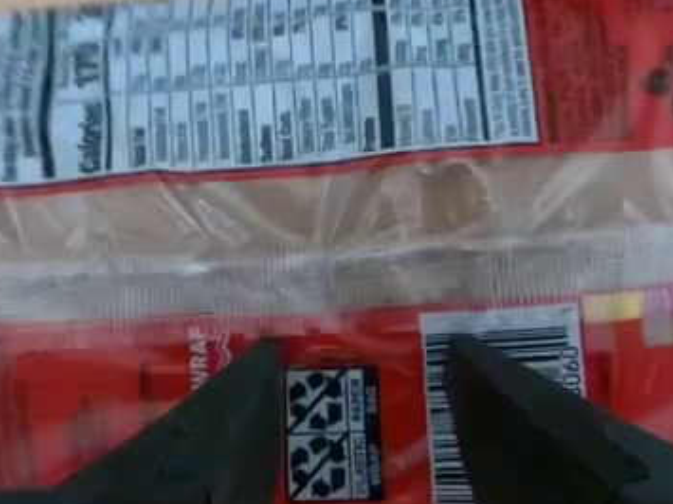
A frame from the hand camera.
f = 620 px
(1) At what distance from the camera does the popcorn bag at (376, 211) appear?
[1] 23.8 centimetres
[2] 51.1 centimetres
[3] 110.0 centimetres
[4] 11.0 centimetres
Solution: [4] 11.0 centimetres
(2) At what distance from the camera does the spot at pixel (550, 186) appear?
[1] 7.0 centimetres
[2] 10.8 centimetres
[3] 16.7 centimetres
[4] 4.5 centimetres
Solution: [2] 10.8 centimetres
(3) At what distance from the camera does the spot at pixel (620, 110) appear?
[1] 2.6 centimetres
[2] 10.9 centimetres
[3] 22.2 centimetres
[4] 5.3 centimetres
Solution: [2] 10.9 centimetres
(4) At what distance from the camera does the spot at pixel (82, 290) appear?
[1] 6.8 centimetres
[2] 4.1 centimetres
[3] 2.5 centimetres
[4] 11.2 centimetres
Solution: [4] 11.2 centimetres
